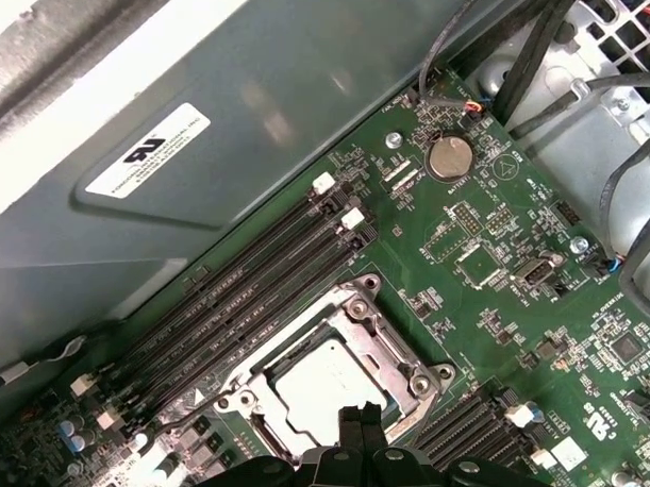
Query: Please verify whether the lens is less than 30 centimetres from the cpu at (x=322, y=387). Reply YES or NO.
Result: YES.
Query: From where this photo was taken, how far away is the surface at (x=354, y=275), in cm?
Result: Close to 20.4 centimetres.
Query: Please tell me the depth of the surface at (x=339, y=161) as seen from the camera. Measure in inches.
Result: Close to 8.1 inches.
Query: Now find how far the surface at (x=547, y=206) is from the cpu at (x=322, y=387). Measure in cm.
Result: Close to 13.7 centimetres.
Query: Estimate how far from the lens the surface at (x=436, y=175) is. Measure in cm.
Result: The camera is 19.9 centimetres from the surface at (x=436, y=175).
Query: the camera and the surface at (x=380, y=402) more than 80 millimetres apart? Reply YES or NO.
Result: YES.
